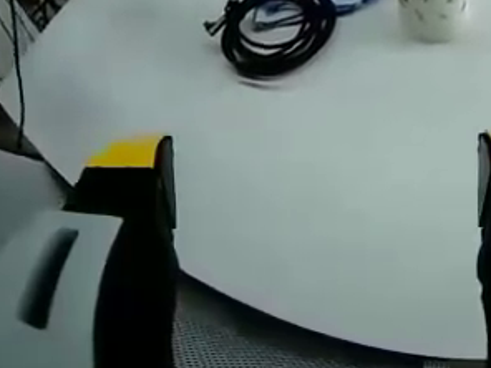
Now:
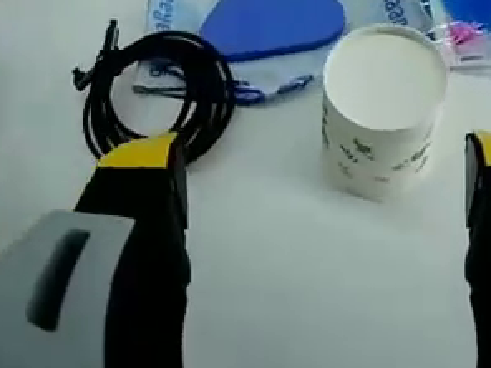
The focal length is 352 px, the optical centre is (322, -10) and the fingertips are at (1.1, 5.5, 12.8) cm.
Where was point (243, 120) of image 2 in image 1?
[343, 24]
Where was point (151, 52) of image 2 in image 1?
out of view
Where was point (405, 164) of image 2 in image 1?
out of view
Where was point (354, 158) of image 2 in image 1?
out of view
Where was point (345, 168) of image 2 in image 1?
[420, 13]
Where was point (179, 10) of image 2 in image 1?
out of view
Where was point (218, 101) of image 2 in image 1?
[324, 17]
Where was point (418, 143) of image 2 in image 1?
out of view
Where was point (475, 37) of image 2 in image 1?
out of view
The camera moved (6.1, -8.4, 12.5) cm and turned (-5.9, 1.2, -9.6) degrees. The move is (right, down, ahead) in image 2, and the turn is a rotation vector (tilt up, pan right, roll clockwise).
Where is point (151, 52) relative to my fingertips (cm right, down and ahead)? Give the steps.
In image 1: out of view, so can't triangulate
Depth by eye ≈ 22.8 cm
Right of the camera ≈ -12.3 cm
Down from the camera ≈ 4.4 cm
Offset = (right, down, depth) - fingertips = (-12.3, 4.4, 22.8) - (1.1, 5.5, 12.8) = (-13.4, -1.1, 10.0) cm
Is that point where the fingertips would close? no
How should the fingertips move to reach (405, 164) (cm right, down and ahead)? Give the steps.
In image 1: out of view, so can't triangulate
Depth by eye ≈ 14.5 cm
Right of the camera ≈ 3.8 cm
Down from the camera ≈ 8.1 cm
Offset = (right, down, depth) - fingertips = (3.8, 8.1, 14.5) - (1.1, 5.5, 12.8) = (2.7, 2.6, 1.7) cm
Is that point where the fingertips would close? no
